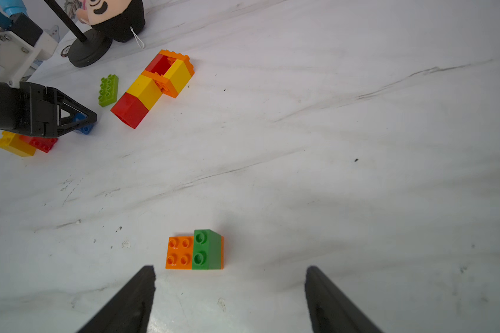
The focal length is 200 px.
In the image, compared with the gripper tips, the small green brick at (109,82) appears higher.
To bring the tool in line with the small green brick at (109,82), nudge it left.
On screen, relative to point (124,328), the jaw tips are higher.
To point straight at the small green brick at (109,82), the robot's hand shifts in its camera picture up.
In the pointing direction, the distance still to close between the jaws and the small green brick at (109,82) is 344 millimetres.
